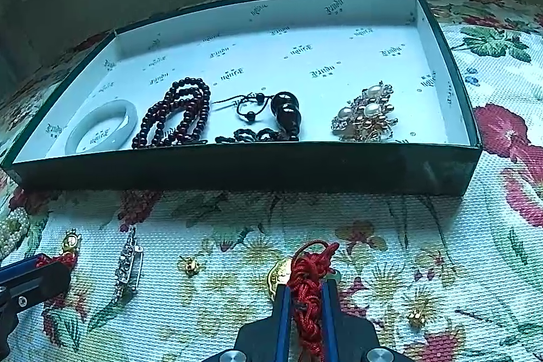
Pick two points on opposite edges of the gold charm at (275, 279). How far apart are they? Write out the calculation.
Actual size: about 1.7 cm
Endpoints: (267, 290), (291, 260)
Apparent size = sqrt((291 - 267)^2 + (290 - 260)^2) = 38 px
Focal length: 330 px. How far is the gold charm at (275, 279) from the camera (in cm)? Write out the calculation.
Depth = focal length * actual size / apparent size = 330 * 1.7 / 38 = 14.8 cm
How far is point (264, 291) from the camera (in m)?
0.141
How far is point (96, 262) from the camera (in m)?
0.160
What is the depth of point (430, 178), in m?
0.144
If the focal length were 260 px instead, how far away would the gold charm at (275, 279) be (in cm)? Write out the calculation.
Depth = focal length * actual size / apparent size = 260 * 1.7 / 38 = 11.6 cm
